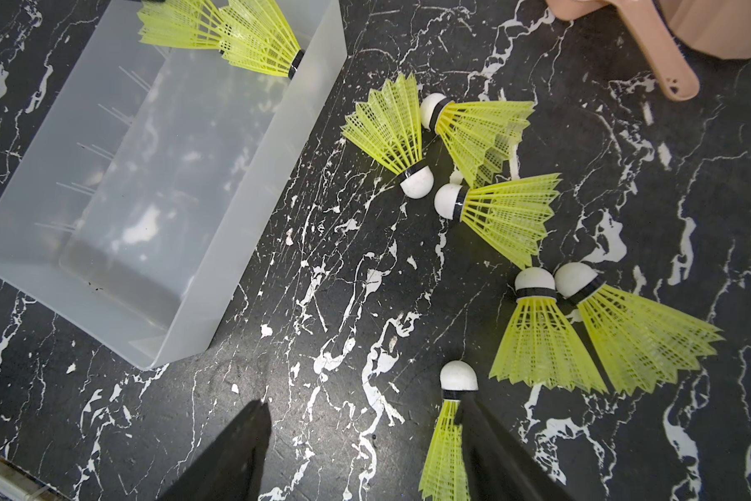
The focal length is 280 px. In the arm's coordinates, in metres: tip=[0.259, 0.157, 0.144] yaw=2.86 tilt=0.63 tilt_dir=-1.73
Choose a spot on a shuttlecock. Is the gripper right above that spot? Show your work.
Shuttlecock: at (650, 341)
Going straight down, the gripper lands at: (381, 349)
Offset right in the image ≈ 0.166 m
Offset up in the image ≈ 0.014 m
Image right, in the arm's axes = (cos(yaw), sin(yaw)) = (cos(2.86), sin(2.86)) = (-0.961, 0.278)
Image up, in the arm's axes = (-sin(yaw), cos(yaw)) = (-0.278, -0.961)
Move = offset right × image right + offset up × image up = 0.166 × (-0.961, 0.278) + 0.014 × (-0.278, -0.961) = (-0.163, 0.033) m
Target = tip + move = (0.259, 0.157) + (-0.163, 0.033) = (0.096, 0.190) m
Length of the move = √((-0.163)² + 0.033²) = 0.166 m
Lined up (within 0.02 m)? 0.166 ≥ 0.02, so no
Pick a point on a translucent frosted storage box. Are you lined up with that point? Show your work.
Translucent frosted storage box: at (127, 223)
Going straight down, the gripper lands at: (381, 349)
Offset right in the image ≈ -0.235 m
Offset up in the image ≈ 0.102 m
Image right, in the arm's axes = (cos(yaw), sin(yaw)) = (cos(2.86), sin(2.86)) = (-0.961, 0.278)
Image up, in the arm's axes = (-sin(yaw), cos(yaw)) = (-0.278, -0.961)
Move = offset right × image right + offset up × image up = -0.235 × (-0.961, 0.278) + 0.102 × (-0.278, -0.961) = (0.197, -0.163) m
Target = tip + move = (0.259, 0.157) + (0.197, -0.163) = (0.456, -0.006) m
Length of the move = √(0.197² + (-0.163)²) = 0.256 m
Lined up (within 0.02 m)? 0.256 ≥ 0.02, so no
